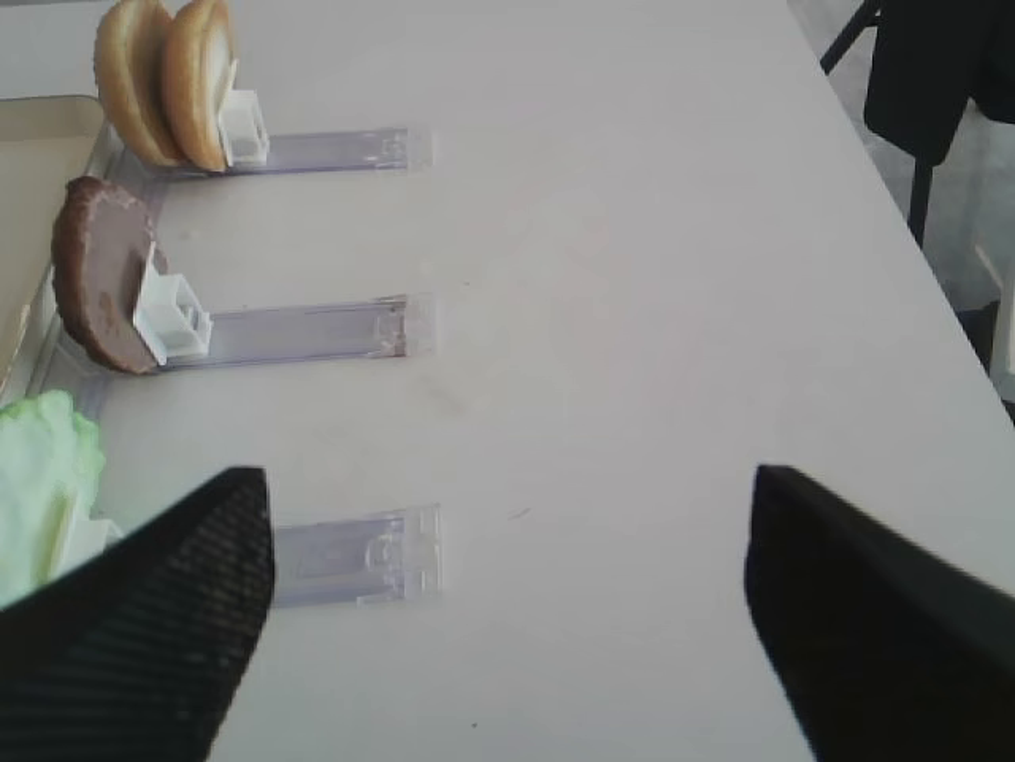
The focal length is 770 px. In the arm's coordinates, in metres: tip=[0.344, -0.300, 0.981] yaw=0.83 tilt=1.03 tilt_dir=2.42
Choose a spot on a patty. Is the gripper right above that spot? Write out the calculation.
Patty: pixel (100, 296)
Spot straight below the gripper: (524, 750)
Gap right in the picture ≈ -0.160 m
Gap up in the picture ≈ 0.149 m
Picture right, in the arm's axes = (cos(yaw), sin(yaw)) = (cos(0.83), sin(0.83)) = (0.675, 0.738)
Picture up, in the arm's axes = (-sin(yaw), cos(yaw)) = (-0.738, 0.675)
Move = gap right × picture right + gap up × picture up = -0.160 × (0.675, 0.738) + 0.149 × (-0.738, 0.675) = (-0.218, -0.018) m
Target = tip + move = (0.344, -0.300) + (-0.218, -0.018) = (0.126, -0.318) m
Length of the move = √((-0.218)² + (-0.018)²) = 0.219 m
Lined up (within 0.02 m)? 0.219 ≥ 0.02, so no
